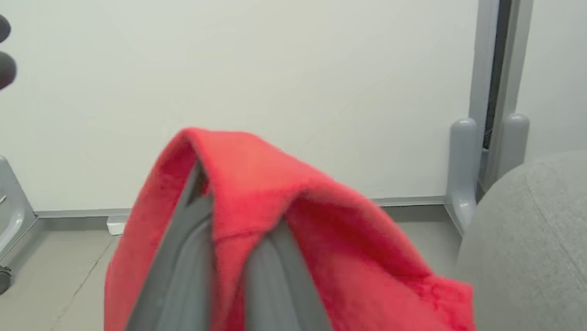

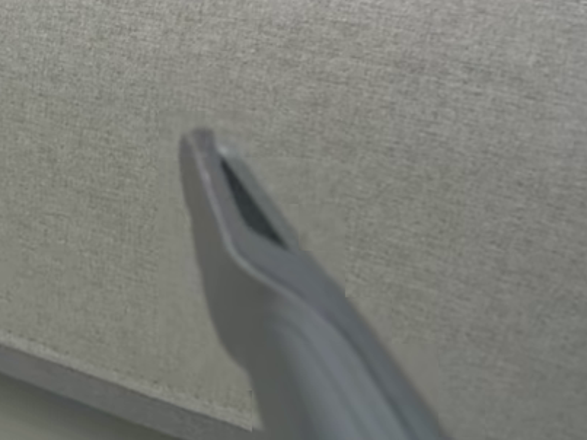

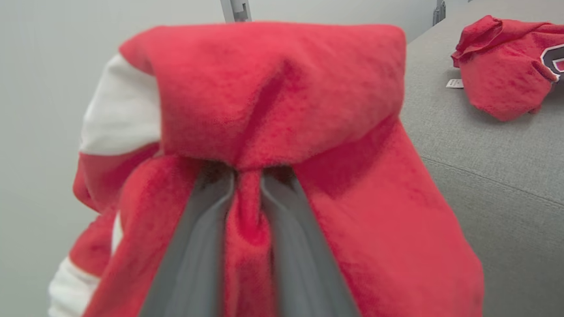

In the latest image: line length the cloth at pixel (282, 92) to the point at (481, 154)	40.8 cm.
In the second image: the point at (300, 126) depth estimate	24.8 cm.
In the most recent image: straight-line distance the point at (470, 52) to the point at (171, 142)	50.1 cm.
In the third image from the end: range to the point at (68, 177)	79.9 cm.
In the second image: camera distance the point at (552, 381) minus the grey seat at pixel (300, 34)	5.9 cm.
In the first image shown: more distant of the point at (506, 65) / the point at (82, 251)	The point at (82, 251).
